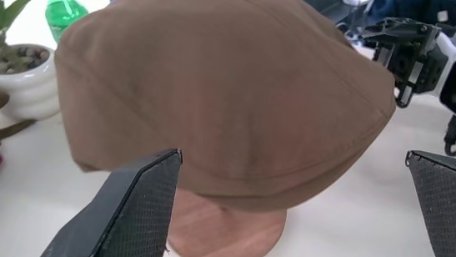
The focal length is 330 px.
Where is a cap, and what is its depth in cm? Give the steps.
Location: (223, 76)
Opposite edges: (59, 43), (383, 127)
Size in pixels = √((383 - 59)² + (127 - 43)²) = 335 px
Actual size ≈ 21.2 cm
Distance from the camera = focal length × actual size / size in pixels = 330 × 21.2 / 335 = 20.9 cm
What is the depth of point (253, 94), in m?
0.191
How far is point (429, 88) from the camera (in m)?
0.299
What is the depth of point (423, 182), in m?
0.096
